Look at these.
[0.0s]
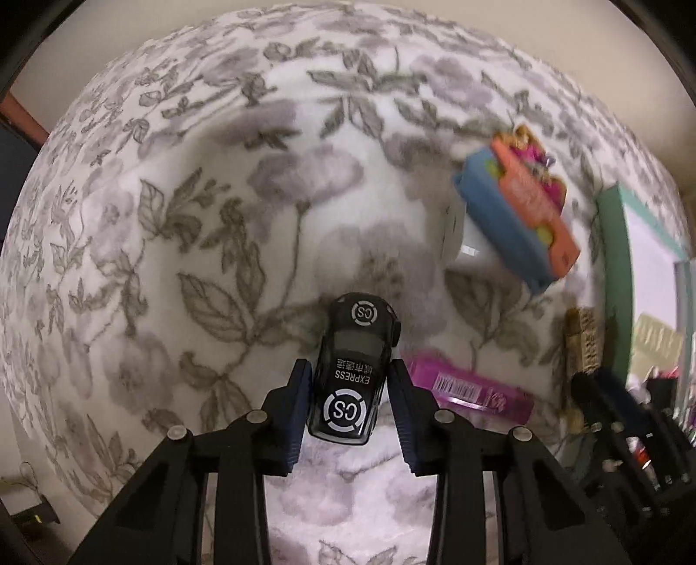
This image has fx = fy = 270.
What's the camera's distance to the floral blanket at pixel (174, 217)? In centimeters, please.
Around 14.1cm
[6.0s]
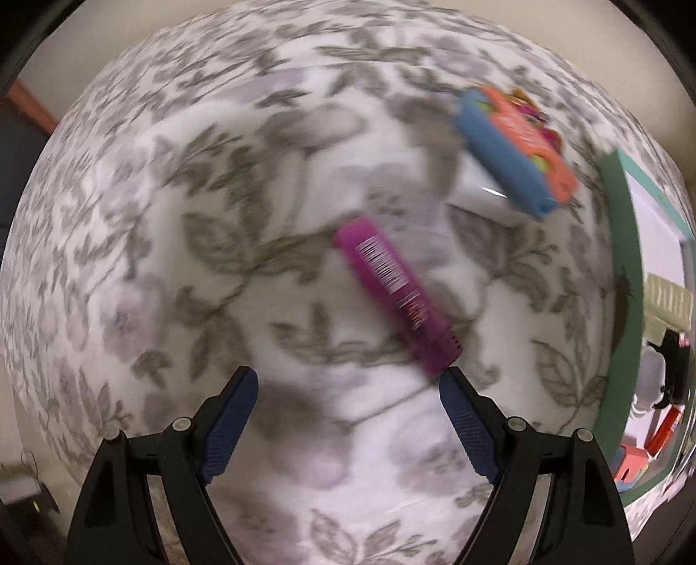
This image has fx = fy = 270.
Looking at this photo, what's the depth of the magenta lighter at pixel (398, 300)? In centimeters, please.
Around 11.1cm
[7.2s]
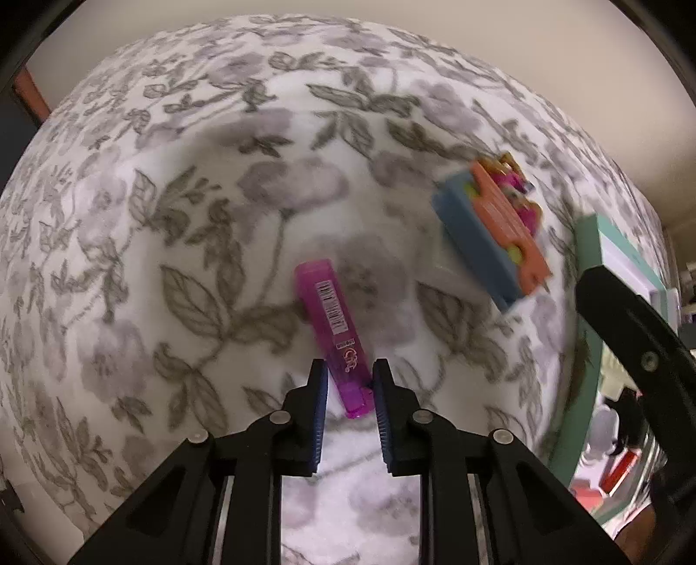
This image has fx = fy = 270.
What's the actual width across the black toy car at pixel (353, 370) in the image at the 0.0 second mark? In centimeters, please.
Around 3.0cm
